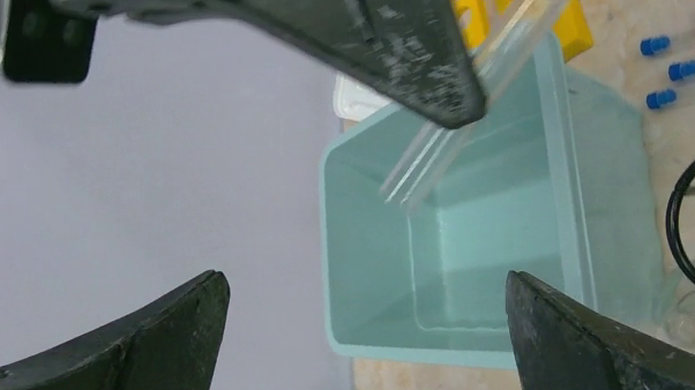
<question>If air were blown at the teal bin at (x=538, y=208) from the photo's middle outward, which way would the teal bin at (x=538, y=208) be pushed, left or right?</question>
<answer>right</answer>
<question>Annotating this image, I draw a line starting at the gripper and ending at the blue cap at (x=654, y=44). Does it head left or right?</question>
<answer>right</answer>
